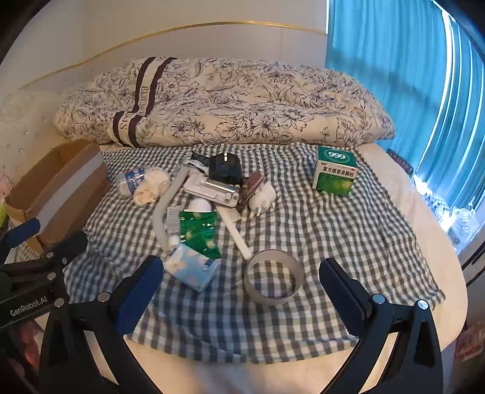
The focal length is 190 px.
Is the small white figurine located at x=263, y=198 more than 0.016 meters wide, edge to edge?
yep
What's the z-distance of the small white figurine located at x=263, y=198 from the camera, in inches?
13.3 inches
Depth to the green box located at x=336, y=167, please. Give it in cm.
35.0 centimeters
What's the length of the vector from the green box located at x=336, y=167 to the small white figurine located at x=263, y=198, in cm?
17.0 centimeters
